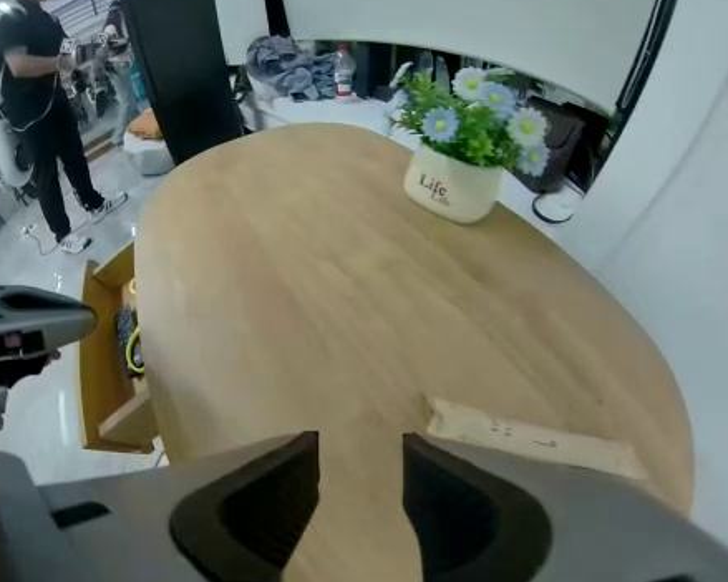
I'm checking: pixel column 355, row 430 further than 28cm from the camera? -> No.
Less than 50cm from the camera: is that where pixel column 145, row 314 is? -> Yes.
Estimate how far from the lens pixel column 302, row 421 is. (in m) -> 0.17
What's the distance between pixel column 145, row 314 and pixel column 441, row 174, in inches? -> 15
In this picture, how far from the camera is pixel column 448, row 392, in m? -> 0.19
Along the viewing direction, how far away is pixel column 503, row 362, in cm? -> 20
